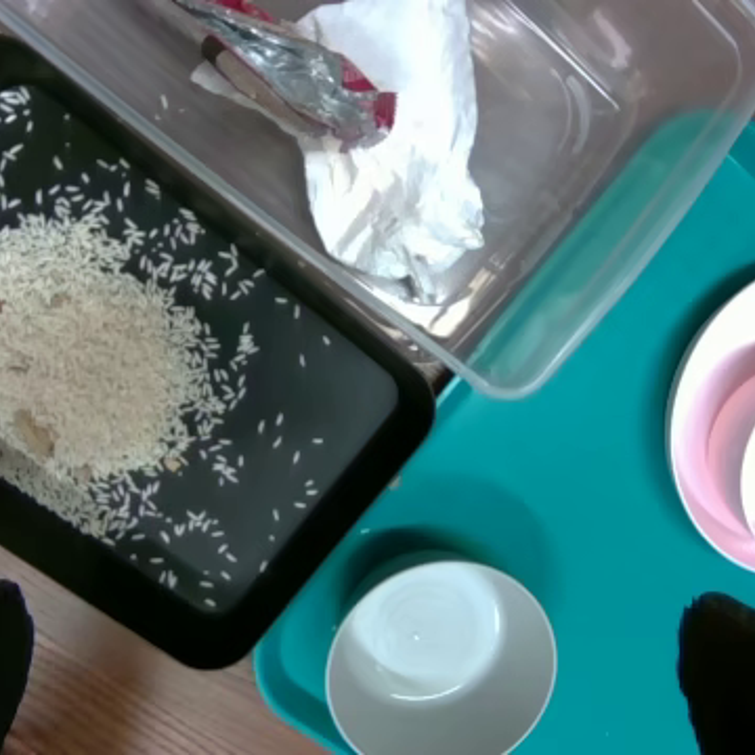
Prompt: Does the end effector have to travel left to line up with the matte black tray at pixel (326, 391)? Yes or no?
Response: yes

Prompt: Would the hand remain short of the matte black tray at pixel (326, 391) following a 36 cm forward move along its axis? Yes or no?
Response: no

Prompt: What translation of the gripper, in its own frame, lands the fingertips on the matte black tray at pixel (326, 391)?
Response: 1.8 cm to the left, 9.3 cm down and 25.3 cm forward

